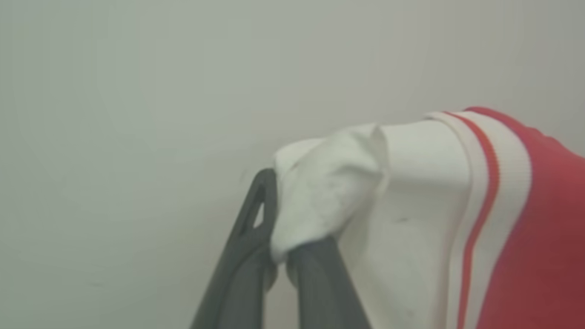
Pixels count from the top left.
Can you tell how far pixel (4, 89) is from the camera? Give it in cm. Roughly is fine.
24 cm
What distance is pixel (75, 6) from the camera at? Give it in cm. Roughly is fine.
24 cm
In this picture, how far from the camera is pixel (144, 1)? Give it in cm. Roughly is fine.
24 cm
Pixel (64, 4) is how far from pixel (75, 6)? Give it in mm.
7 mm
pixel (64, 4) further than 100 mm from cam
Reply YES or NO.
YES
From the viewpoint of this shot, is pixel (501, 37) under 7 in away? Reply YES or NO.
NO
